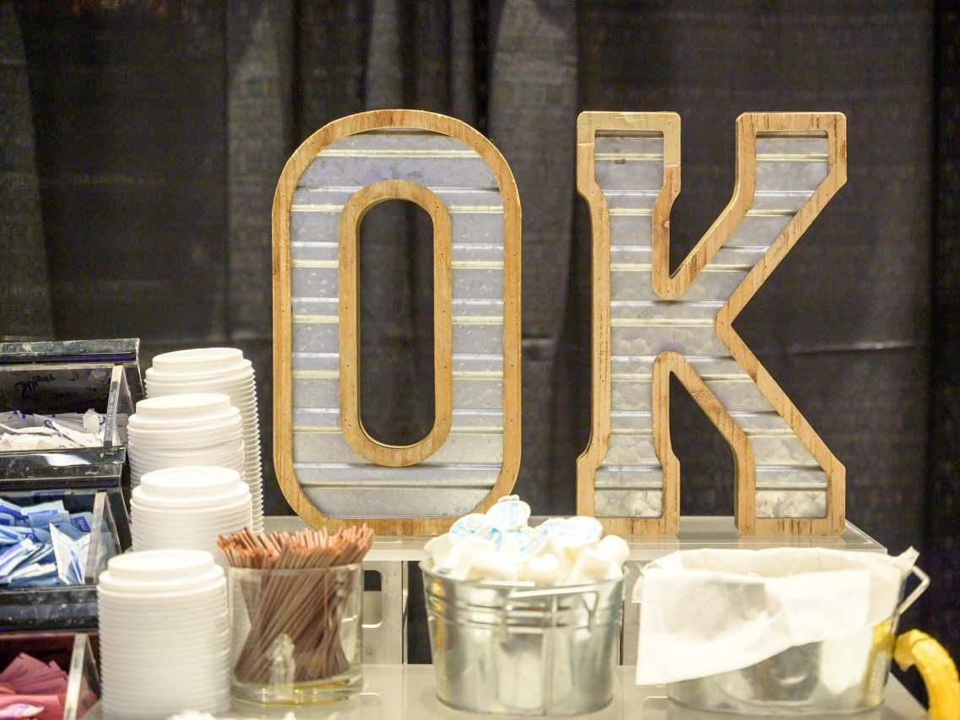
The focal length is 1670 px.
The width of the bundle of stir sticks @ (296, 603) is 0.09 m.
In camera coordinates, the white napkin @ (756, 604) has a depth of 1.22 m.
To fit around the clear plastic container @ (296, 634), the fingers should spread 0.10 m.
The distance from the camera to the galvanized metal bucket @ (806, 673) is 1.22 m.
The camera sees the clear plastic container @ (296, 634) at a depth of 1.22 m.
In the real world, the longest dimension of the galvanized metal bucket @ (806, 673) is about 0.20 m.
